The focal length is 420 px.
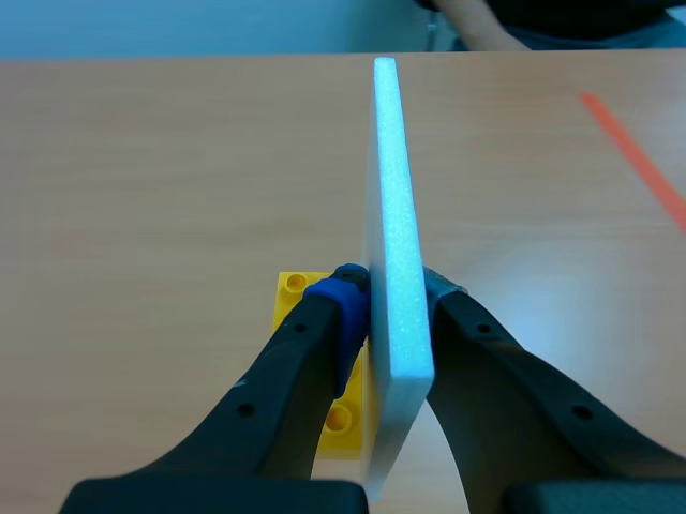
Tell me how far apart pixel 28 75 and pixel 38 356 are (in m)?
0.340

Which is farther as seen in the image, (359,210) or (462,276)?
(359,210)

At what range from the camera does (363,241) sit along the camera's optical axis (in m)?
0.298

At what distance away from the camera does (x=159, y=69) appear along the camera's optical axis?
437mm

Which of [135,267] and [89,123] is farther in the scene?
[89,123]

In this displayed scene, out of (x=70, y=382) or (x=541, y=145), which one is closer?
(x=70, y=382)

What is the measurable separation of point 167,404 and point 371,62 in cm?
39.8

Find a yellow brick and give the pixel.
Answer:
[292,295]

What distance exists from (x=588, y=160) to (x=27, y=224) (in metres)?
0.449

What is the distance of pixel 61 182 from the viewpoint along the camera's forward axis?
0.330 metres

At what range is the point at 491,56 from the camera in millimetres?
469

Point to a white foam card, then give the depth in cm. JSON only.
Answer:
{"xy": [390, 162], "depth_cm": 10.4}

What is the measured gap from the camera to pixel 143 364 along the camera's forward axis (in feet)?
0.785

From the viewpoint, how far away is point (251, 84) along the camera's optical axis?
0.421 metres

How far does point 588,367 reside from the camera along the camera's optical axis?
0.243 metres

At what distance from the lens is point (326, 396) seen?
0.314 ft

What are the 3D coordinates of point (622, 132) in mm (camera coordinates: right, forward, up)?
(257, 388, 125)

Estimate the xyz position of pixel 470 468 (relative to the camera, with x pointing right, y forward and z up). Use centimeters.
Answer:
(2.6, 8.8, -4.2)

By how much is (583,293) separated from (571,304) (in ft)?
0.045
